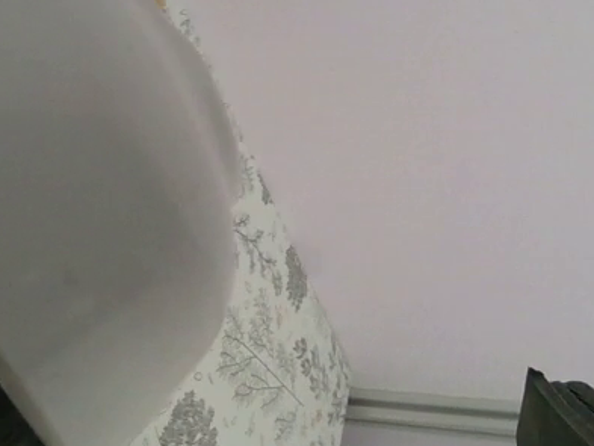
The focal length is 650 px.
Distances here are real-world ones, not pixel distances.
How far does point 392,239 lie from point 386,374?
9.01 inches

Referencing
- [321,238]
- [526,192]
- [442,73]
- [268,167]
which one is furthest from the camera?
[321,238]

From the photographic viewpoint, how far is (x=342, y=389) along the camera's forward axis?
0.632m

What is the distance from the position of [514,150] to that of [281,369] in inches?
8.98

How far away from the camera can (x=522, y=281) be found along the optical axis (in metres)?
0.477

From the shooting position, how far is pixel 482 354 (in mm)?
577

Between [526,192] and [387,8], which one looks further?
[526,192]

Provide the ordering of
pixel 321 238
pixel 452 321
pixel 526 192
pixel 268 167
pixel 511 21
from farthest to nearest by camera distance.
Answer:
pixel 452 321
pixel 321 238
pixel 268 167
pixel 526 192
pixel 511 21

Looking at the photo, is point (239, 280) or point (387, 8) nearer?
point (387, 8)

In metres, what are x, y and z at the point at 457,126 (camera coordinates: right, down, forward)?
(0.091, -0.055, 0.371)

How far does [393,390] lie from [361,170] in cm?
33.6

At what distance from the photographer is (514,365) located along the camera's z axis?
577 millimetres

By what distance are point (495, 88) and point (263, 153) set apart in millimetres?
154

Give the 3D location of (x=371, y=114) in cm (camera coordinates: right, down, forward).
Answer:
(4.3, -6.4, 37.9)

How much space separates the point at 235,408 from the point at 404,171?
0.183 metres

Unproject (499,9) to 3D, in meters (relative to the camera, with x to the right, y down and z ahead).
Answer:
(0.096, -0.101, 0.308)

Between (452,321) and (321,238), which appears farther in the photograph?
(452,321)

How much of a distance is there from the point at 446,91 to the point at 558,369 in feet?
1.065

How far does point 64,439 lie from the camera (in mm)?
84

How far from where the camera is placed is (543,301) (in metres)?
0.492

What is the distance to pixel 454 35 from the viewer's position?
1.063 feet

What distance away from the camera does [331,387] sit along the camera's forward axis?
603 mm

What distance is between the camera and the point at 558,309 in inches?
19.46
